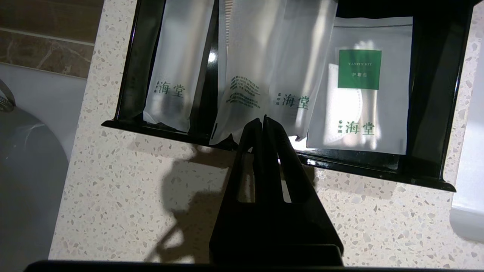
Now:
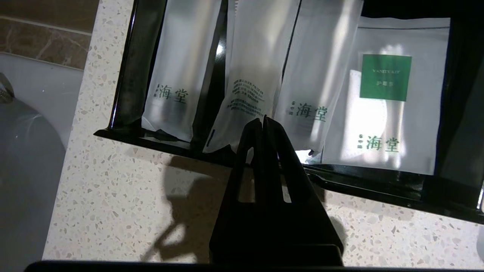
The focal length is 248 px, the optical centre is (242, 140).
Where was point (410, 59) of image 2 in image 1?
[380, 52]
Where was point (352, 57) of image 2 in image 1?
[329, 52]
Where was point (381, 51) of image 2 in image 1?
[355, 46]
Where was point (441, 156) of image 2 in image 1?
[412, 138]
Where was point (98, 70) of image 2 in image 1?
[101, 72]
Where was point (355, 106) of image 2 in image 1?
[334, 95]
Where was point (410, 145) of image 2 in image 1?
[384, 128]
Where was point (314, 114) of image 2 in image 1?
[297, 103]
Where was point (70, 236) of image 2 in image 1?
[77, 227]
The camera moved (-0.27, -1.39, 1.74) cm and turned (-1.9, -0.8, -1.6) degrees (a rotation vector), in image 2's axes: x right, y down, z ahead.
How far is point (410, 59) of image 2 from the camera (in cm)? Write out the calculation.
Match in image 1: (380, 52)
Lens distortion: small
With the camera's turn undone = (380, 52) rotated by (1.9, 0.8, 1.6) degrees = (389, 46)
Shift in x = 389 - 410 = -21 px
Pixels from centre = 389 - 242 = 147 px
Depth = (focal length * move right - pixels from centre * move ahead) / shift = (248 * (-0.27) - 147 * 1.74) / (-21) = (-66.96 - 255.78) / (-21) = -322.74 / (-21) = 15.4 cm
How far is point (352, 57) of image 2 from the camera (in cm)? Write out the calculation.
Match in image 1: (329, 52)
Lens distortion: small
With the camera's turn undone = (329, 52) rotated by (1.9, 0.8, 1.6) degrees = (337, 45)
Shift in x = 337 - 352 = -15 px
Pixels from centre = 337 - 242 = 95 px
Depth = (focal length * move right - pixels from centre * move ahead) / shift = (248 * (-0.27) - 95 * 1.74) / (-15) = (-66.96 - 165.3) / (-15) = -232.26 / (-15) = 15.5 cm
